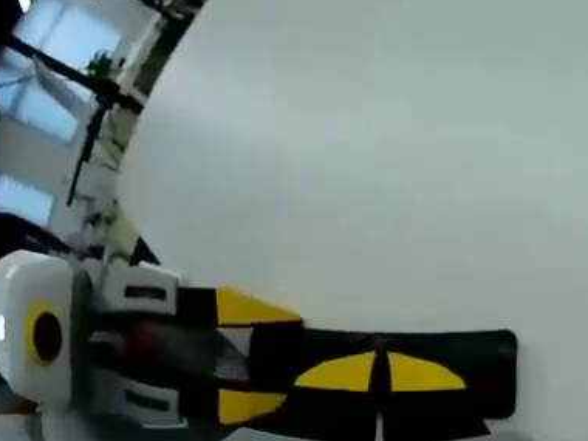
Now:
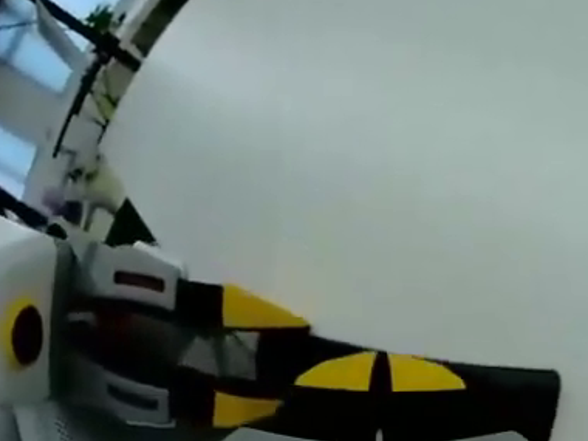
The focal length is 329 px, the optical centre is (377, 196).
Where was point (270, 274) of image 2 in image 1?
[266, 277]
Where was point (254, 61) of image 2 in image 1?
[242, 85]
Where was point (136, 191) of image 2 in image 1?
[146, 226]
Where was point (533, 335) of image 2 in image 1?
[514, 305]
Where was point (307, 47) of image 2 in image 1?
[287, 64]
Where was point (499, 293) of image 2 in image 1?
[474, 266]
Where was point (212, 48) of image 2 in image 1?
[206, 79]
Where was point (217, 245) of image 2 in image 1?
[220, 258]
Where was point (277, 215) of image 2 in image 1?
[270, 222]
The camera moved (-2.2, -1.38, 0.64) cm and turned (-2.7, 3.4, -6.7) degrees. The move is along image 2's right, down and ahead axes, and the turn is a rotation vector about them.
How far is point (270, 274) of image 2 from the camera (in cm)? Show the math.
Same point in image 1: (266, 277)
Lens distortion: too large to triangulate
Estimated depth ≈ 18.6 cm
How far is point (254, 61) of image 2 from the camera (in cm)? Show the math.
Same point in image 1: (242, 85)
Lens distortion: too large to triangulate
Estimated depth ≈ 28.6 cm
